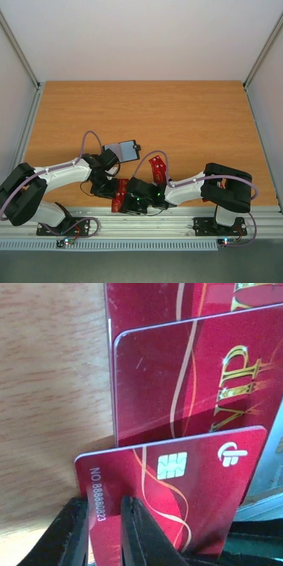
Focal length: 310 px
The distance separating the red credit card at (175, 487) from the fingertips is 2.4 cm.
